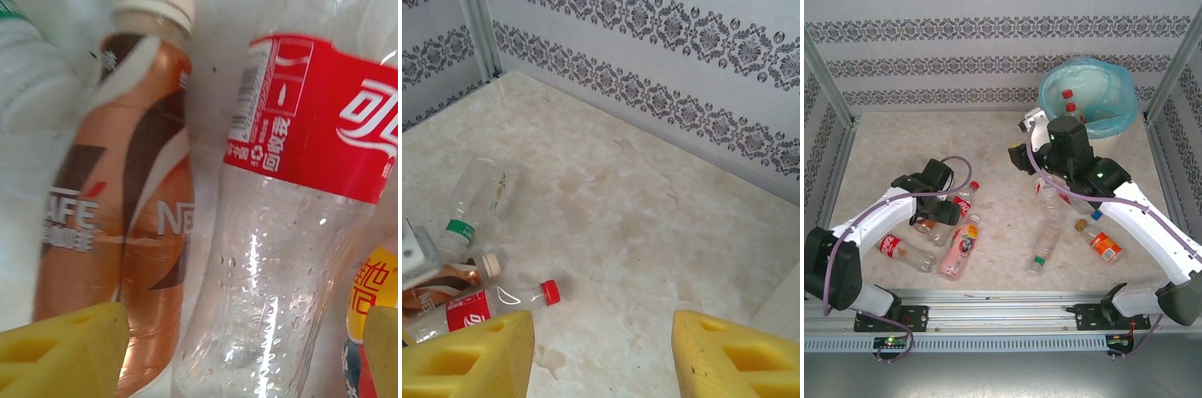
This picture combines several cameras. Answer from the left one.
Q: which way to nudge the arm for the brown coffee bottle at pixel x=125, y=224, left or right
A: left
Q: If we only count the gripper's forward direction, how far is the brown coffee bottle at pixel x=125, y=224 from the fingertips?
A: about 1.1 inches
